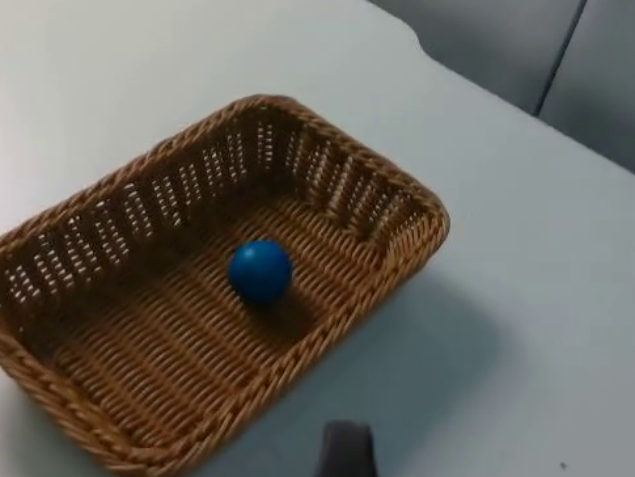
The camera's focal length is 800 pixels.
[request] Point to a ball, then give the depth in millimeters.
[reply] (x=259, y=270), 520 millimeters
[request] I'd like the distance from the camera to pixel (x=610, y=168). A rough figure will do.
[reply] 727 millimeters
